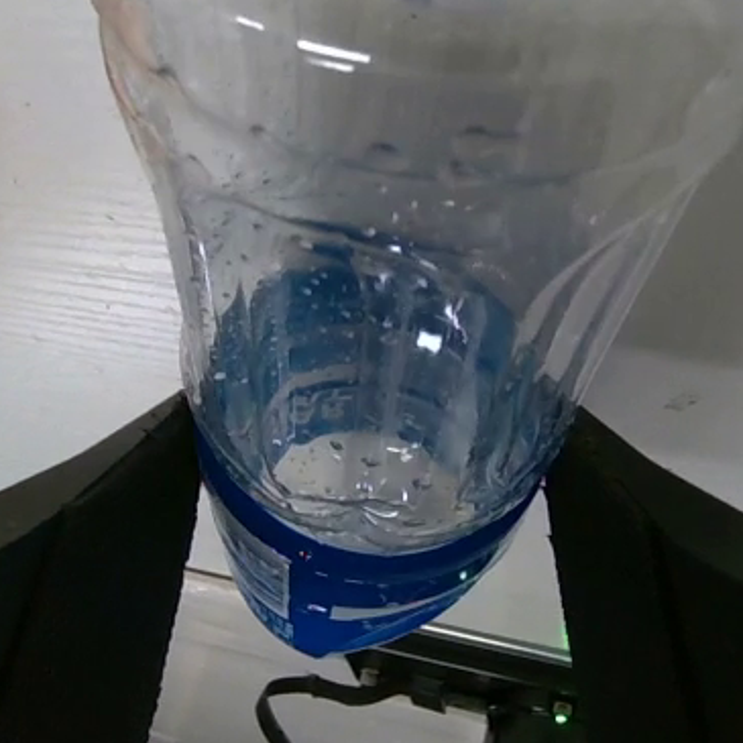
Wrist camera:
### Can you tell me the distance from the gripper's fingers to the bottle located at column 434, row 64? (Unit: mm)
65 millimetres.

